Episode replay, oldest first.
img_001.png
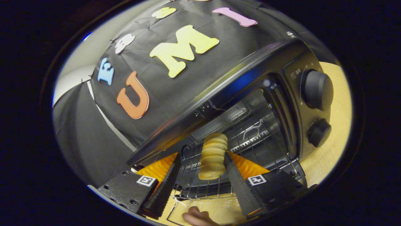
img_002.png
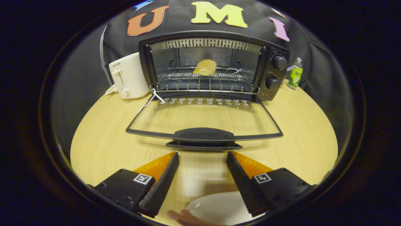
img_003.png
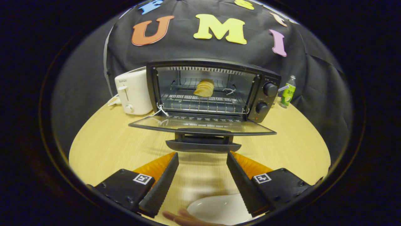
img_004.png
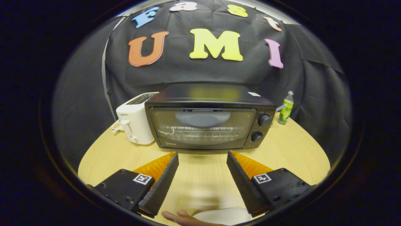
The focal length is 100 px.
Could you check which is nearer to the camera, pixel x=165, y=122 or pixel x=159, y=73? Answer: pixel x=165, y=122
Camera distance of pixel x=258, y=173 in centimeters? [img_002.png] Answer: 7.8 cm
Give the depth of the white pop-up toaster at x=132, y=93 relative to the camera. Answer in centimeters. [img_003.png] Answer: 23.7 cm
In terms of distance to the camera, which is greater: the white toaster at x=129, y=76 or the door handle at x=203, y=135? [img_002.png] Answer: the white toaster
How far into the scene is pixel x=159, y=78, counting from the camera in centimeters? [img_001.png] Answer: 48.3 cm
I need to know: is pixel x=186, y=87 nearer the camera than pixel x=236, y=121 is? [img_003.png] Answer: no
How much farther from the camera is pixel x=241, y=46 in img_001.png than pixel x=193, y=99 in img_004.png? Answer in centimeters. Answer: 13.1 cm
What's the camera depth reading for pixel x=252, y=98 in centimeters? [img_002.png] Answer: 23.5 cm
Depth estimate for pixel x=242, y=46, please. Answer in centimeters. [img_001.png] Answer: 34.5 cm
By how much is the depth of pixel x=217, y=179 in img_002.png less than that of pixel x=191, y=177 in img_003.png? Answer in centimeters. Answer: 3.7 cm
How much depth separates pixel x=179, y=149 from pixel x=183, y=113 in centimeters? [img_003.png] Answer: 15.6 cm
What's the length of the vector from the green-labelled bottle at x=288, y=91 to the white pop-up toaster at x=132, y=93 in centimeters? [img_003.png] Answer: 65.2 cm
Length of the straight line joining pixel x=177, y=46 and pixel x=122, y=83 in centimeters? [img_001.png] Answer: 49.4 cm
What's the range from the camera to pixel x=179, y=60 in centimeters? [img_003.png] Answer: 17.5 cm
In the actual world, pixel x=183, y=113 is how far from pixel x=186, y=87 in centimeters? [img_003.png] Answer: 17.1 cm
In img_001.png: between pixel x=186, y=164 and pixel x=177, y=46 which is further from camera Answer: pixel x=177, y=46
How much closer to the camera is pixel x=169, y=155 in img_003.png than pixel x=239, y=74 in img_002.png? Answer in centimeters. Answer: 16.1 cm
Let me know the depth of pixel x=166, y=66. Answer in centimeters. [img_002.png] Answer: 25.5 cm
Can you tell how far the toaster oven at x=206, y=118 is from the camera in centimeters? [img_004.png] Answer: 21.8 cm
